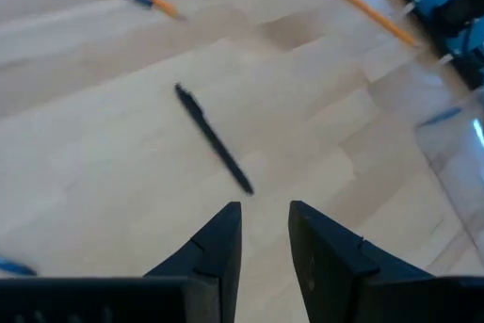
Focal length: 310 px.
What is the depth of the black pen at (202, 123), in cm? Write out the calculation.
Physical span ≈ 14.8 cm
Edges: (176, 84), (251, 194)
Span in pixels = √((251 − 176)² + (194 − 84)²) = 133 px
Distance = focal length × physical span ÷ span in pixels = 310 × 14.8 ÷ 133 = 34.5 cm
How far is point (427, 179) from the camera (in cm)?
42.4
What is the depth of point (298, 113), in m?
0.39
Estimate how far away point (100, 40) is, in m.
0.33
